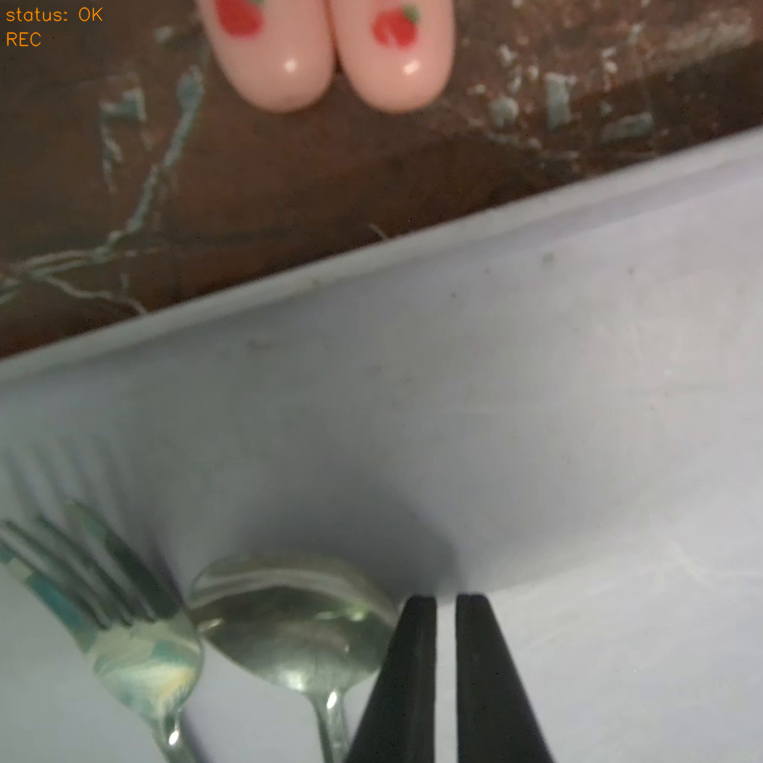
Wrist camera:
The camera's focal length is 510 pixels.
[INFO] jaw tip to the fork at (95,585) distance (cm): 7
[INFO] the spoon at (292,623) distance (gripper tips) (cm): 3
